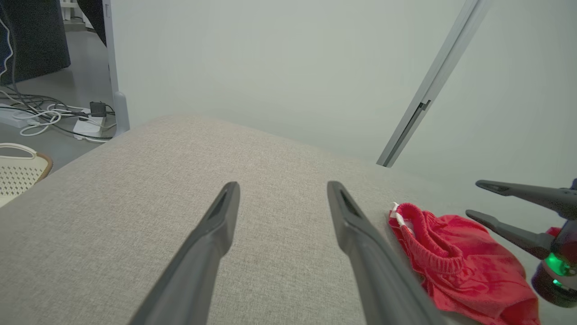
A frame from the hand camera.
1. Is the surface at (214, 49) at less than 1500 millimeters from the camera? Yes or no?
yes
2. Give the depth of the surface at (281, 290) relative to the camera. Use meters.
That's 0.21 meters.
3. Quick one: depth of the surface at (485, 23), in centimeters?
Depth: 57 centimeters.
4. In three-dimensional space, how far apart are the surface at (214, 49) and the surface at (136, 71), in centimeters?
29 centimeters
